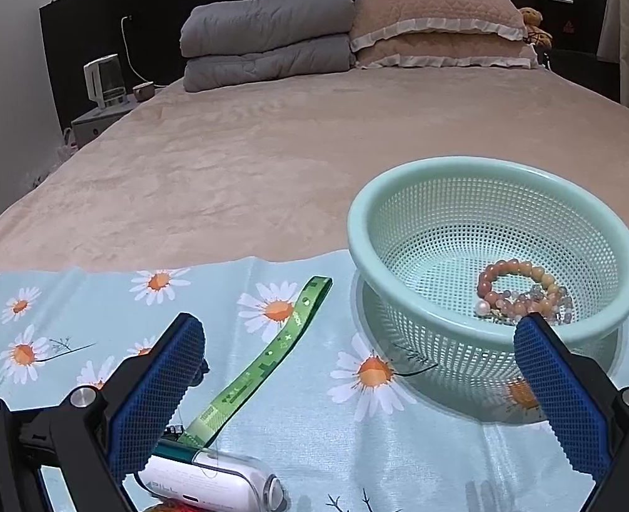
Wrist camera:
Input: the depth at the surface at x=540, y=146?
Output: 510 millimeters
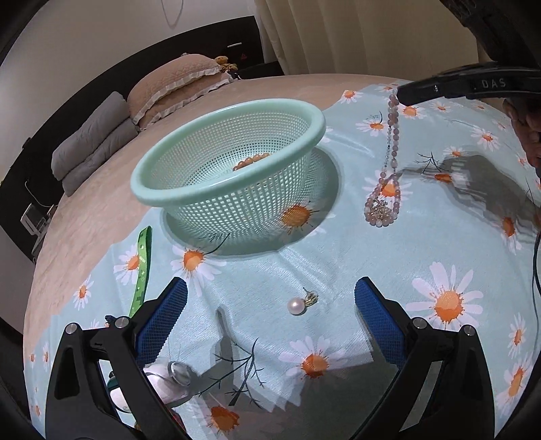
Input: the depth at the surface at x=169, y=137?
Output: 241 millimeters
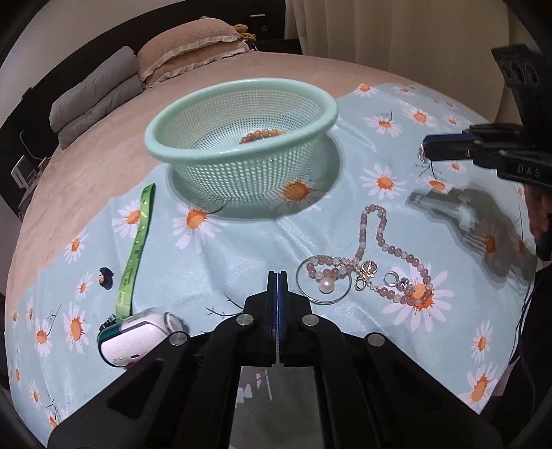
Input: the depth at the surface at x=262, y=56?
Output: 795 millimeters
